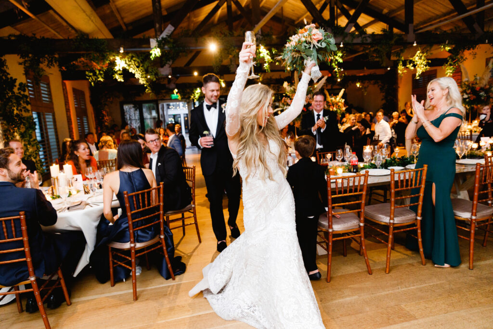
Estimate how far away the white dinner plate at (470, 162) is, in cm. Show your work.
Edges: (455, 161), (484, 161)
Actual size ≈ 34.9 cm
Apparent size = 484 - 455 = 29 px
Focal length ≈ 290 px
Distance from the camera = focal length * actual size / apparent size = 290 * 34.9 / 29 = 349.0 cm
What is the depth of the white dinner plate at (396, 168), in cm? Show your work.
Edges: (387, 167), (404, 167)
Actual size ≈ 19.5 cm
Apparent size = 404 - 387 = 17 px
Distance from the camera = focal length * actual size / apparent size = 290 * 19.5 / 17 = 332.6 cm
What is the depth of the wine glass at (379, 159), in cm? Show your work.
Edges: (377, 153), (379, 168)
Actual size ≈ 17.4 cm
Apparent size = sqrt((379 - 377)^2 + (168 - 153)^2) = 15 px
Distance from the camera = focal length * actual size / apparent size = 290 * 17.4 / 15 = 336.4 cm
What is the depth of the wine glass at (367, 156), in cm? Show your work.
Edges: (367, 146), (367, 163)
Actual size ≈ 20.3 cm
Apparent size = 163 - 146 = 17 px
Distance from the camera = focal length * actual size / apparent size = 290 * 20.3 / 17 = 346.3 cm
